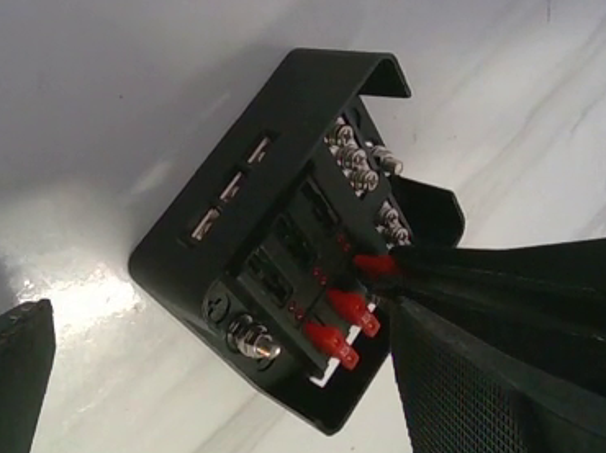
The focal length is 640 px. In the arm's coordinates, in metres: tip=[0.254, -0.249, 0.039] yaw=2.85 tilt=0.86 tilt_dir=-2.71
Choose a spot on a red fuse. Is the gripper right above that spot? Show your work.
Red fuse: pixel (349, 303)
Going straight down, the gripper lands at: (168, 293)
Offset right in the image ≈ 0.064 m
Offset up in the image ≈ -0.021 m
Image right, in the arm's axes = (cos(yaw), sin(yaw)) = (cos(2.85), sin(2.85)) = (-0.958, 0.287)
Image up, in the arm's axes = (-sin(yaw), cos(yaw)) = (-0.287, -0.958)
Move = offset right * image right + offset up * image up = 0.064 * (-0.958, 0.287) + (-0.021) * (-0.287, -0.958) = (-0.055, 0.038) m
New position = tip + move = (0.254, -0.249) + (-0.055, 0.038) = (0.199, -0.211) m
Distance to move = sqrt((-0.055)^2 + 0.038^2) = 0.067 m
Lined up (within 0.02 m)? 0.067 >= 0.02, so no
